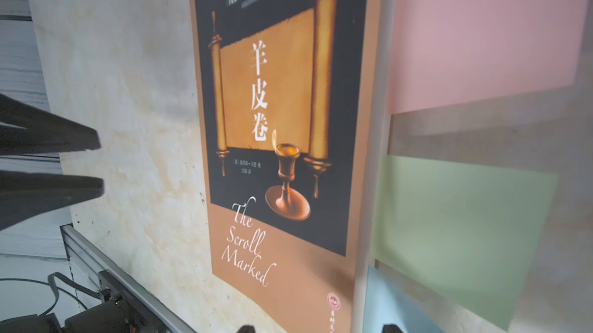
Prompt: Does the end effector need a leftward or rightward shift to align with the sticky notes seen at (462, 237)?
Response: Right.

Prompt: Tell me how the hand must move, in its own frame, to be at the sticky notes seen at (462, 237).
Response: 0.067 m right / 0.024 m up / 0.024 m forward.

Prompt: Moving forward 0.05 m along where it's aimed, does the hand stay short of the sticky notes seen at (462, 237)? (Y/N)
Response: N.

